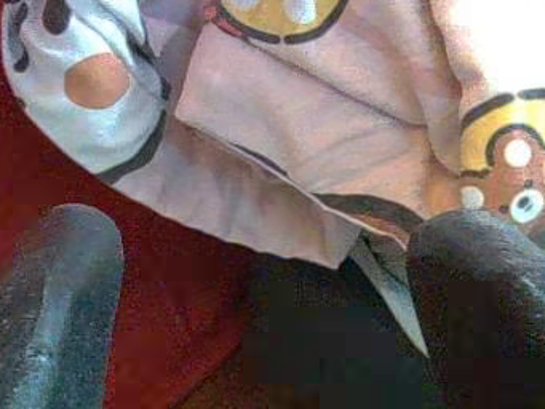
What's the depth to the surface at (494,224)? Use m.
0.095m
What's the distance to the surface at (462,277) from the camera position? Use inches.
3.5in
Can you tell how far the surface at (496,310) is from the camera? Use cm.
8.0cm
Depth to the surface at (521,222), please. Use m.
0.241m
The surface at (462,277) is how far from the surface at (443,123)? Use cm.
17.4cm
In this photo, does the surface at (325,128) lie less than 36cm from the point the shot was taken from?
yes
